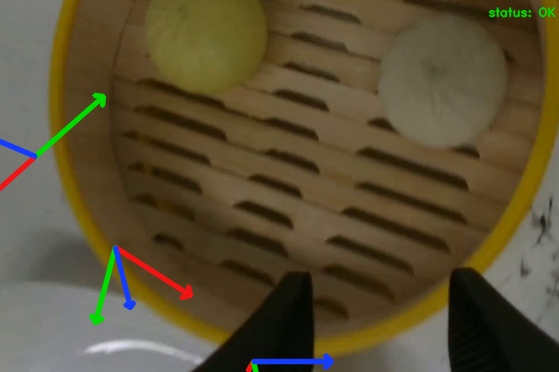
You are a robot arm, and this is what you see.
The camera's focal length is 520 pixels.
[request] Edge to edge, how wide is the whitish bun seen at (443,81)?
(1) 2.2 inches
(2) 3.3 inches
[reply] (1)
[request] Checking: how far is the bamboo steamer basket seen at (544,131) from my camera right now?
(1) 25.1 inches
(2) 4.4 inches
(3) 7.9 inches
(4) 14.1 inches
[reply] (3)
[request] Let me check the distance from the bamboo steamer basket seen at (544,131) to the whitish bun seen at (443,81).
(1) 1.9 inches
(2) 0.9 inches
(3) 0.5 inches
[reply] (1)
